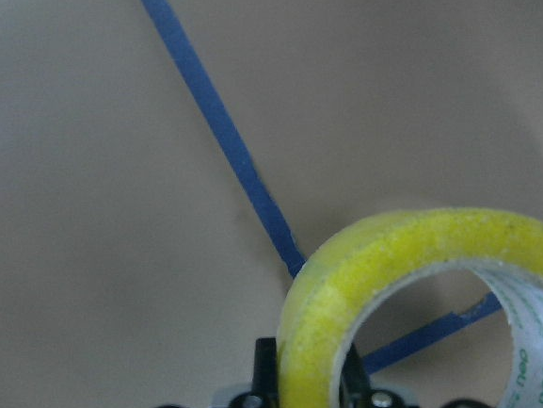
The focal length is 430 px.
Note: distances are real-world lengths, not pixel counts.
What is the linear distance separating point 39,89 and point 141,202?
0.211ft

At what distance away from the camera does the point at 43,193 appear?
7.62 inches

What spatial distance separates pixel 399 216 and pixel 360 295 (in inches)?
2.93

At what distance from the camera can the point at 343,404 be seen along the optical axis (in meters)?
0.129

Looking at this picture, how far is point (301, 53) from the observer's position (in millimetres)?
188

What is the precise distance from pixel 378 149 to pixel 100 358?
0.528ft

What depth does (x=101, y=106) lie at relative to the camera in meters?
0.189

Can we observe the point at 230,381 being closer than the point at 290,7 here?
No

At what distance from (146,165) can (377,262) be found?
116mm

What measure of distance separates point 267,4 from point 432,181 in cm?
10.6

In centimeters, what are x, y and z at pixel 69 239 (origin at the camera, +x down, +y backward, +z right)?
(1.6, -19.7, -9.1)

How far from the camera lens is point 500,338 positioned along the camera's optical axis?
0.674 ft

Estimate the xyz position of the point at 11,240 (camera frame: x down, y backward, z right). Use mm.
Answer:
(17, -196, -117)

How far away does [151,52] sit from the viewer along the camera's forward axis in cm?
18.6

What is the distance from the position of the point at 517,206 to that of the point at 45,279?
0.218m

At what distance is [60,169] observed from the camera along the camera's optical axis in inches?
7.56

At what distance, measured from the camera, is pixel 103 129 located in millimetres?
190

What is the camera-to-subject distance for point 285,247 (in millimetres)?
199

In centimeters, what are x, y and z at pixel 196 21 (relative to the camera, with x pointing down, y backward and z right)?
(-7.8, -18.5, -3.2)
